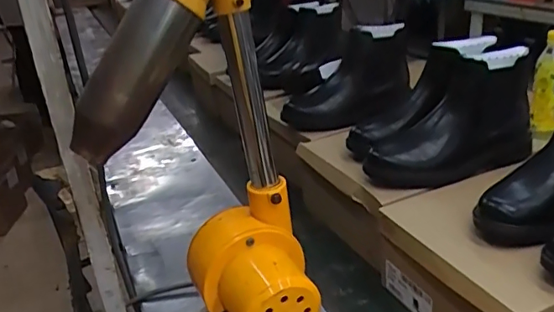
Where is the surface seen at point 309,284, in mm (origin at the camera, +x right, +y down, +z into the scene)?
(34, 136, 554)

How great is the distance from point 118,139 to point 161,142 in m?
0.858

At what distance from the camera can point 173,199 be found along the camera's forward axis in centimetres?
104.0

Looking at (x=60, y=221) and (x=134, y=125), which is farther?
(x=60, y=221)

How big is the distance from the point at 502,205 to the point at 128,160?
0.994 meters

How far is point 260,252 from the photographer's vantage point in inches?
23.08

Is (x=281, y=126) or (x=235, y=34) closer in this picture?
(x=235, y=34)

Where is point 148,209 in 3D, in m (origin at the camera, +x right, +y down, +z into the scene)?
(-0.253, 0.105, 1.037)

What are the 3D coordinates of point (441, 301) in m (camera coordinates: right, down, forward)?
(0.210, 0.185, 0.667)

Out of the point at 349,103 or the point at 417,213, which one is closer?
the point at 417,213

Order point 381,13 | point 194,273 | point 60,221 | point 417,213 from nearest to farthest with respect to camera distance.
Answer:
point 194,273 → point 417,213 → point 60,221 → point 381,13

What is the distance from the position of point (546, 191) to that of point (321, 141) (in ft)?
1.365

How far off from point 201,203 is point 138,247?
14.9 centimetres

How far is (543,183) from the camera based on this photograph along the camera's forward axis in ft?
2.124

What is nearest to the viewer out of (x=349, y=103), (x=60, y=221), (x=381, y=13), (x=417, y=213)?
(x=417, y=213)

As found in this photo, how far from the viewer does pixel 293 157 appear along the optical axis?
0.975m

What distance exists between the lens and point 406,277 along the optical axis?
0.713 m

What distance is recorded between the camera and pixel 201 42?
1512mm

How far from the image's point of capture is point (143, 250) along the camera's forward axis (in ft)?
3.020

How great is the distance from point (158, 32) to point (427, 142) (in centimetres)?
47.4

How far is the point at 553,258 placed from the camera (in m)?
0.543

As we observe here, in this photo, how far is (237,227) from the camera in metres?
0.578

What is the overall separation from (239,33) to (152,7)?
0.085m
